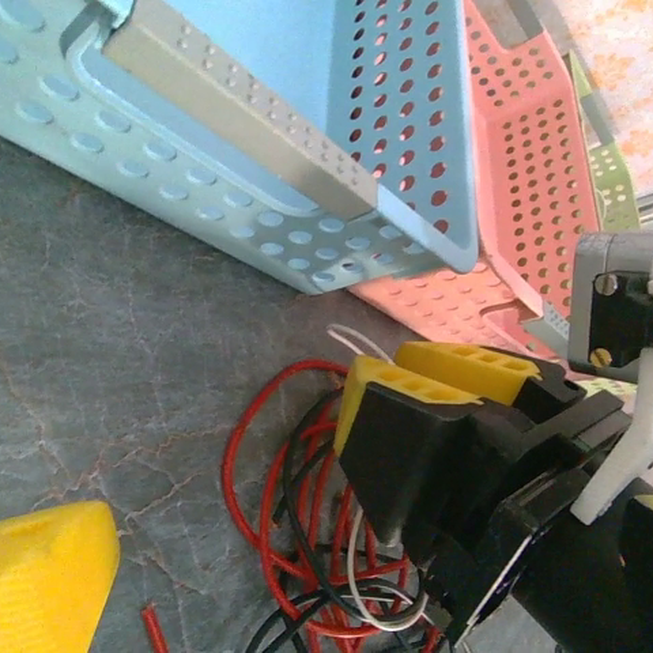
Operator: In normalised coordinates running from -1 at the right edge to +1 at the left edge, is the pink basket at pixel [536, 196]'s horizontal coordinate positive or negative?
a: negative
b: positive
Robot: a
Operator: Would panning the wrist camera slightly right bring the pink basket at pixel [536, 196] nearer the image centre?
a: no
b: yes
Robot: b
